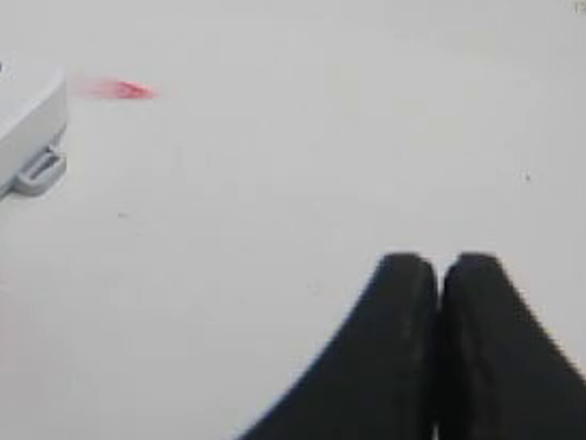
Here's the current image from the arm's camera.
checking depth order, the spot at 52,11 or the spot at 520,258 nearer the camera? spot at 520,258
What's the depth to the spot at 572,292? [centimeters] Digits only. 38.1
Is it the case that the spot at 492,252 is closer to the camera than the spot at 71,20? Return a boolean. True
